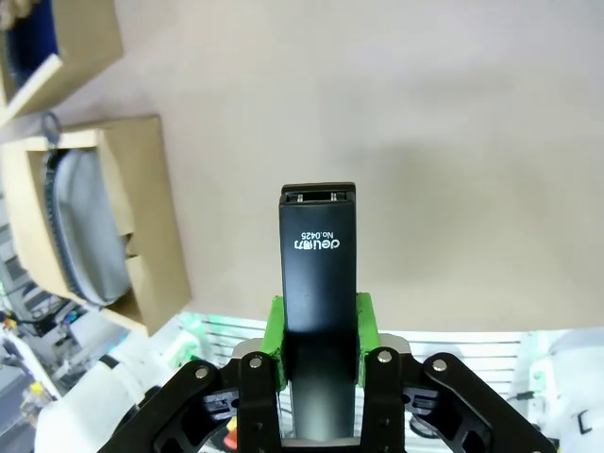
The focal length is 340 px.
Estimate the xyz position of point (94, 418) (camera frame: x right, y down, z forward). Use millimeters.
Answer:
(-364, 325, 464)

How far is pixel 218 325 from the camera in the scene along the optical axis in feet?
2.172

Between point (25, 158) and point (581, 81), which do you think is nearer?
point (581, 81)

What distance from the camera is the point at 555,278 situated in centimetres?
24.7

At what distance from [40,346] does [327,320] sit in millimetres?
2255

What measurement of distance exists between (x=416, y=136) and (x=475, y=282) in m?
0.140

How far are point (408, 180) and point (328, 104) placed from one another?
89 mm

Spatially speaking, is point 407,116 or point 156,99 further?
point 156,99

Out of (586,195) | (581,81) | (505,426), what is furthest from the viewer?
(586,195)

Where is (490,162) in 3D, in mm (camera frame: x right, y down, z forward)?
(145, -54, 235)

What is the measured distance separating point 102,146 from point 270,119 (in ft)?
0.517

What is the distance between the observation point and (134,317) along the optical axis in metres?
0.388

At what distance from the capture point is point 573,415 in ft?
0.953

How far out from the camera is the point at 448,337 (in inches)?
18.66

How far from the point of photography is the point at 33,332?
4.854ft

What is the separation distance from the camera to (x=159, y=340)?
641 millimetres

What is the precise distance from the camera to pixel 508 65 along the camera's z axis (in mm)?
199

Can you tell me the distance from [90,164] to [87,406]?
42.8cm

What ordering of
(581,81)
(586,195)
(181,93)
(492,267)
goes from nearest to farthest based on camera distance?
(581,81) → (586,195) → (492,267) → (181,93)

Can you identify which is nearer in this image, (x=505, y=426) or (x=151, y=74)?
(x=505, y=426)

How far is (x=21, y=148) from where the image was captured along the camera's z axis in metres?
0.329

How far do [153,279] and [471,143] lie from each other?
34.0 cm

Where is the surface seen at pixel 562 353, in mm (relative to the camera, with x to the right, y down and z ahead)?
(373, 173, 373)
